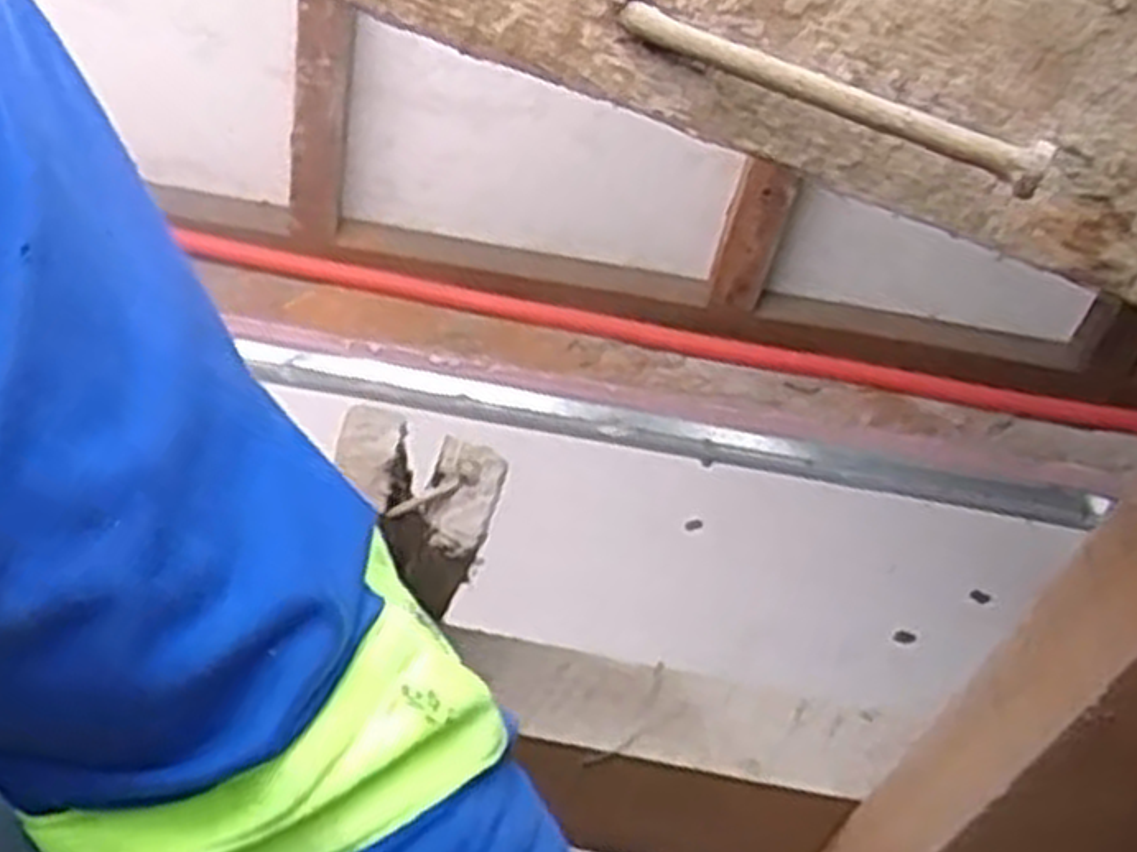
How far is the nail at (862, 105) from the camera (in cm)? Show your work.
Endpoints: (619, 26), (1045, 173)
Actual span ≈ 7.6 cm
Span in pixels = √((1045 − 619)² + (173 − 26)²) = 451 px
Focal length ≈ 1250 px
Distance = focal length × actual span / span in pixels = 1250 × 7.6 / 451 = 21.1 cm
